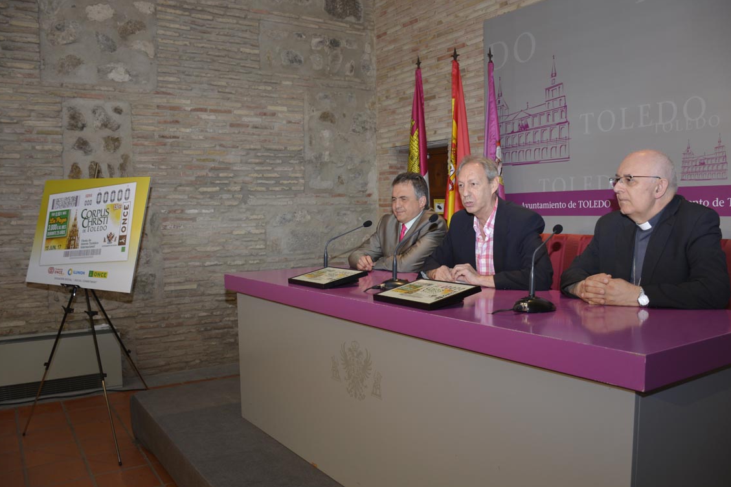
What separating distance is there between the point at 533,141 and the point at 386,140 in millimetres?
2000

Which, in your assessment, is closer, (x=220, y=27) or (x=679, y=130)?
(x=679, y=130)

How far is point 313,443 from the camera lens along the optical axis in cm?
248

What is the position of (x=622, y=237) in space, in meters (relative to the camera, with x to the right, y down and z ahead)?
(1.10, -0.02, 2.42)

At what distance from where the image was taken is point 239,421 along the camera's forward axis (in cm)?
311

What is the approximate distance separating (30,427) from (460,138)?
389cm

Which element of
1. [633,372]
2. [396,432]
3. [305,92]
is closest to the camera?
[633,372]

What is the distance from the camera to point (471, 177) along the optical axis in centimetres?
284

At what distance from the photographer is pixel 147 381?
15.8ft

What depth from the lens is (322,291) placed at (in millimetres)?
2483

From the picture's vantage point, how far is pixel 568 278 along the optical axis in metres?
2.35

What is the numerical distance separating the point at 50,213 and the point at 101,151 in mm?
1207

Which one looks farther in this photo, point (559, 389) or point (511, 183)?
point (511, 183)

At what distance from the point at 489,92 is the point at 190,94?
2630mm

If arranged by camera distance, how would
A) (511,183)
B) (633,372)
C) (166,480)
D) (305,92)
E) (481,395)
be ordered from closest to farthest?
(633,372) < (481,395) < (166,480) < (511,183) < (305,92)

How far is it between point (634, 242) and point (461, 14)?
3.38 meters

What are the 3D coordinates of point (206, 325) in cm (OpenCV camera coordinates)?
(-147, 76, 528)

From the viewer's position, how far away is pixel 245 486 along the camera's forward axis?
88.9 inches

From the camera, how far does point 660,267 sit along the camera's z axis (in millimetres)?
2230

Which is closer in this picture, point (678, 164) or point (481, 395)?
point (481, 395)

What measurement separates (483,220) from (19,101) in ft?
12.4

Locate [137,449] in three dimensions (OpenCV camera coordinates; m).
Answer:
(-1.35, 1.22, 3.38)

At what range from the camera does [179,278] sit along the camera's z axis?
202 inches
